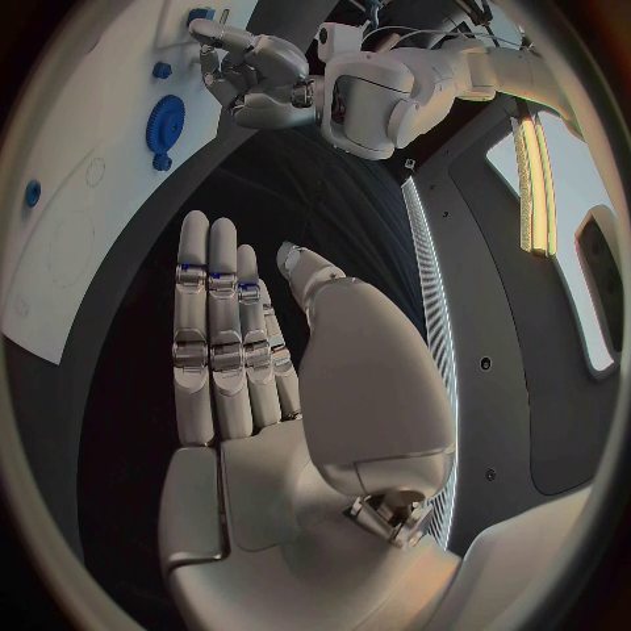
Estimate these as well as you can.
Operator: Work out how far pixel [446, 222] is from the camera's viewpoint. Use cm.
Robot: 159.0
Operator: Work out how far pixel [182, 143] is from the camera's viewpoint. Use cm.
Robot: 18.0
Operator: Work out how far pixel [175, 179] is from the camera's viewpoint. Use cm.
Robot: 21.9
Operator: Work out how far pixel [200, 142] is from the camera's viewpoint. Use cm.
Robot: 22.4
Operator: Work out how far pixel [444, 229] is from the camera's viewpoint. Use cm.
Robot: 158.7
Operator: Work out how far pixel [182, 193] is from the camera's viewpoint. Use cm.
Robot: 26.7
